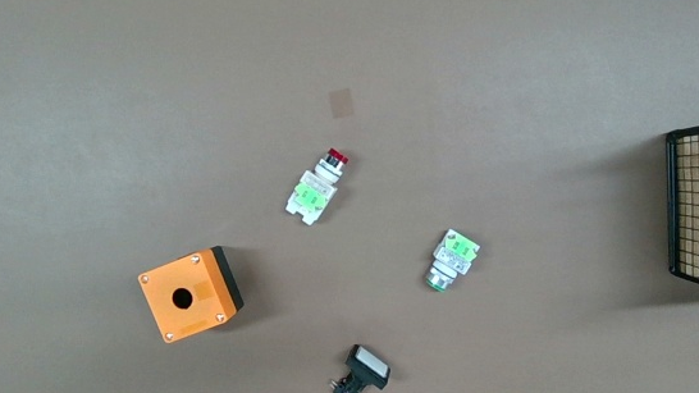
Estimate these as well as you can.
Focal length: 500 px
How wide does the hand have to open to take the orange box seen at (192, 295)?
89 mm
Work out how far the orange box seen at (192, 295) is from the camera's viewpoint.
502 mm
